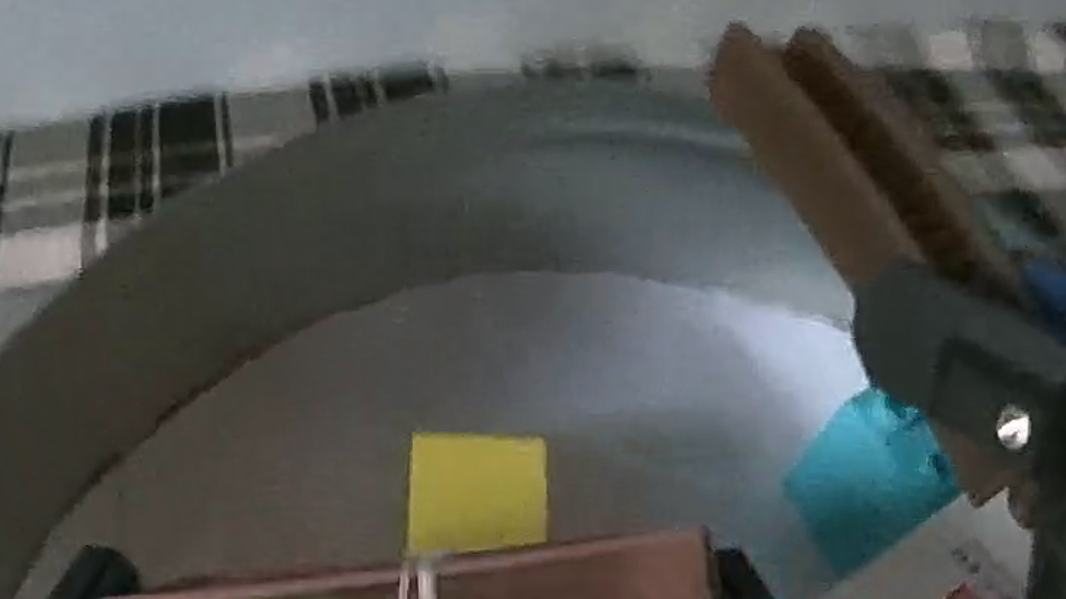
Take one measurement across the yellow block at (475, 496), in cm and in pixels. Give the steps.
True size ≈ 2.5 cm
Edges: (407, 495), (547, 499)
Size in the image = √((547 - 407)² + (499 - 495)²) = 140 px
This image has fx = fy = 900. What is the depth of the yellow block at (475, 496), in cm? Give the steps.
Distance from the camera = focal length × true size / size in the image = 900 × 2.5 / 140 = 16.1 cm
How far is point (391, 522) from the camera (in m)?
0.184
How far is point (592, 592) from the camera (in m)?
0.097
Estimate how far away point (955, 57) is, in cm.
30.9
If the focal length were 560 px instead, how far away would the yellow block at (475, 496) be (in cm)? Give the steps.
Distance from the camera = focal length × true size / size in the image = 560 × 2.5 / 140 = 10.0 cm
